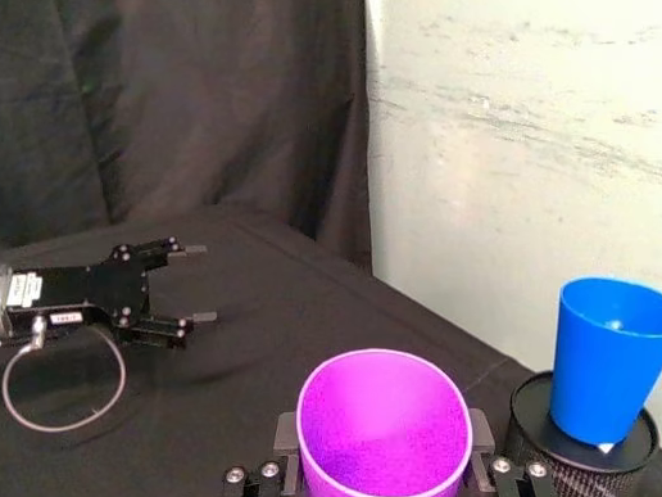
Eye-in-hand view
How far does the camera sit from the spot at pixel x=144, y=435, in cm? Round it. About 41 cm.
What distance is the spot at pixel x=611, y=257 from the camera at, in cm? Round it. About 66 cm.
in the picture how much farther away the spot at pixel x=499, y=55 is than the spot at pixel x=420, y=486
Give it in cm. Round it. About 56 cm.
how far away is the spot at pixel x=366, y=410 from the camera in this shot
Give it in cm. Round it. About 17 cm.
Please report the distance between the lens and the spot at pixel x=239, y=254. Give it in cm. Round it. About 72 cm.
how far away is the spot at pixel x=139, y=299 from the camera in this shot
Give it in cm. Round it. About 40 cm.
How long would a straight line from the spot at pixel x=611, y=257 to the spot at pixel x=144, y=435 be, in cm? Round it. About 60 cm.
